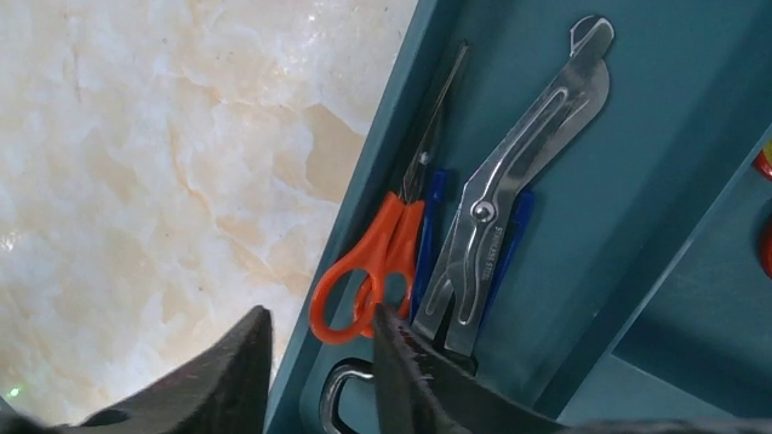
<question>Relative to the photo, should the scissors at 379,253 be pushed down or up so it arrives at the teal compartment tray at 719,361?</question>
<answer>down</answer>
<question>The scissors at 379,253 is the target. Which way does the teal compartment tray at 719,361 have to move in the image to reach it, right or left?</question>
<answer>left</answer>
